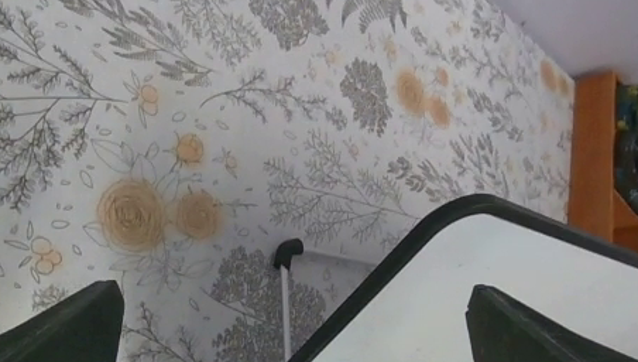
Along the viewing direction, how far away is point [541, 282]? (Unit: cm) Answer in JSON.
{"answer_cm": 25.0}
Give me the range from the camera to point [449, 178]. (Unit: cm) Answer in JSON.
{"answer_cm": 53.8}
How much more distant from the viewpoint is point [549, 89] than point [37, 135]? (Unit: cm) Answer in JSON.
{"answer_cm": 43.7}
